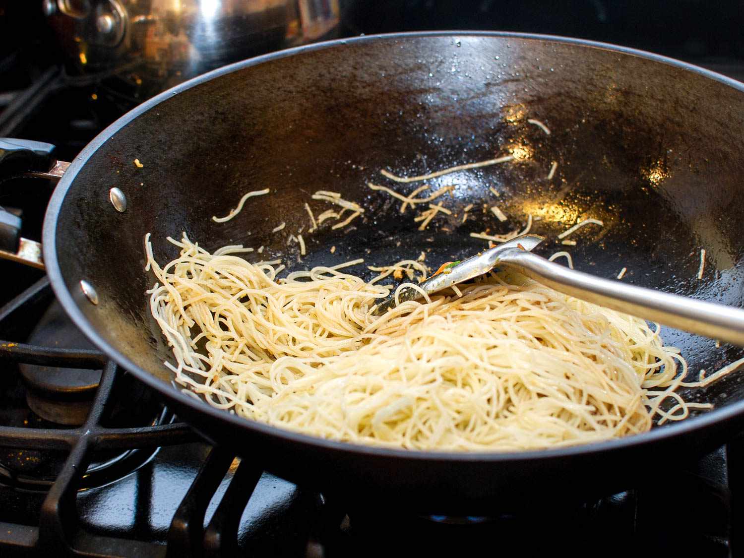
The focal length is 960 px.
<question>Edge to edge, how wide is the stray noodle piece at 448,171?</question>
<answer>0.002 meters</answer>
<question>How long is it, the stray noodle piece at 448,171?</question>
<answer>0.070 meters</answer>
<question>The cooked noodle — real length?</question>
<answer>0.221 meters</answer>
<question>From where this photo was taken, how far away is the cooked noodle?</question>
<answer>0.398 meters</answer>
